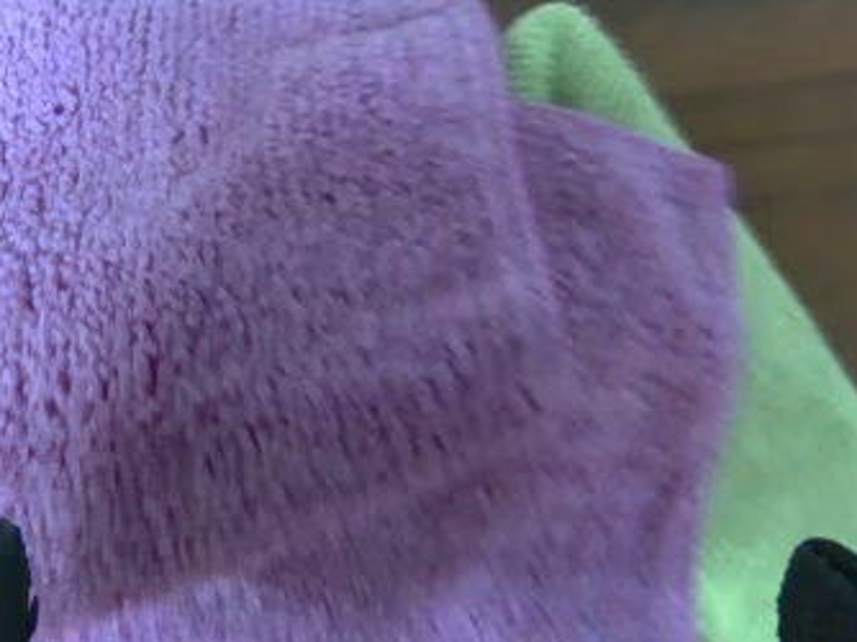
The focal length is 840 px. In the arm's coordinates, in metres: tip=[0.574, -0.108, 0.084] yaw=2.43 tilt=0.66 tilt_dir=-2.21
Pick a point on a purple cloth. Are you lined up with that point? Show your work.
Purple cloth: pixel (257, 309)
Where the gripper would land if lowered vertically: (413, 571)
Error right in the picture ≈ -0.025 m
Error up in the picture ≈ 0.039 m
Picture right, in the arm's axes = (cos(yaw), sin(yaw)) = (cos(2.43), sin(2.43)) = (-0.757, 0.653)
Picture up, in the arm's axes = (-sin(yaw), cos(yaw)) = (-0.653, -0.757)
Move = error right × picture right + error up × picture up = -0.025 × (-0.757, 0.653) + 0.039 × (-0.653, -0.757) = (-0.007, -0.046) m
New position = tip + move = (0.574, -0.108) + (-0.007, -0.046) = (0.567, -0.154) m
Distance to move = √((-0.007)² + (-0.046)²) = 0.047 m
Lined up (within 0.02 m)? 0.047 ≥ 0.02, so no
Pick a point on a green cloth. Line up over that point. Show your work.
Green cloth: pixel (814, 478)
Where the gripper would land if lowered vertically: (413, 571)
Error right in the picture ≈ 0.070 m
Error up in the picture ≈ 0.014 m
Picture right, in the arm's axes = (cos(yaw), sin(yaw)) = (cos(2.43), sin(2.43)) = (-0.757, 0.653)
Picture up, in the arm's axes = (-sin(yaw), cos(yaw)) = (-0.653, -0.757)
Move = error right × picture right + error up × picture up = 0.070 × (-0.757, 0.653) + 0.014 × (-0.653, -0.757) = (-0.062, 0.035) m
New position = tip + move = (0.574, -0.108) + (-0.062, 0.035) = (0.512, -0.073) m
Distance to move = √((-0.062)² + 0.035²) = 0.071 m
Lined up before moving (within 0.02 m)? 0.071 ≥ 0.02, so no
